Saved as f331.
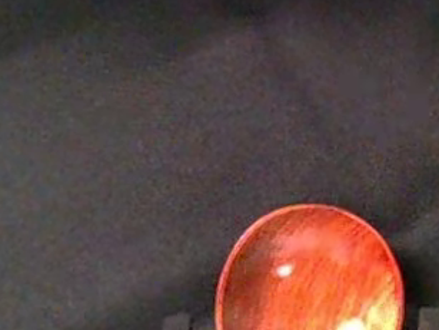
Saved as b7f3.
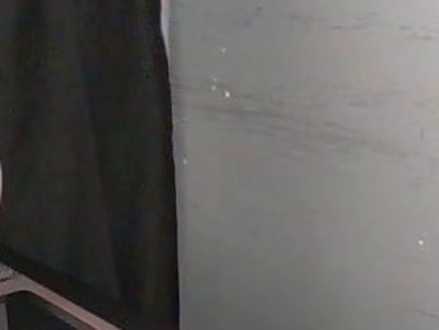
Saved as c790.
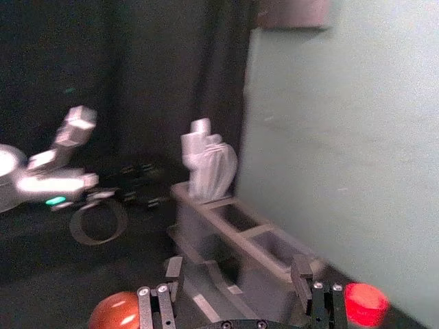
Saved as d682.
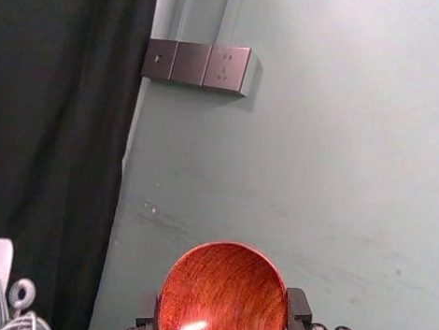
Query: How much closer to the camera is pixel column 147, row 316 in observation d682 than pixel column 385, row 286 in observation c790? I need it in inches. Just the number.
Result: 24.7
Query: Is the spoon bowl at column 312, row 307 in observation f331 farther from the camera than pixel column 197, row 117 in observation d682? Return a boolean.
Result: false
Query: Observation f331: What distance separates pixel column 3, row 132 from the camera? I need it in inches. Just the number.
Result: 9.9
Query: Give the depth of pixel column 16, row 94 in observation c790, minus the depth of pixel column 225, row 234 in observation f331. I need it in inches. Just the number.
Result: 19.6
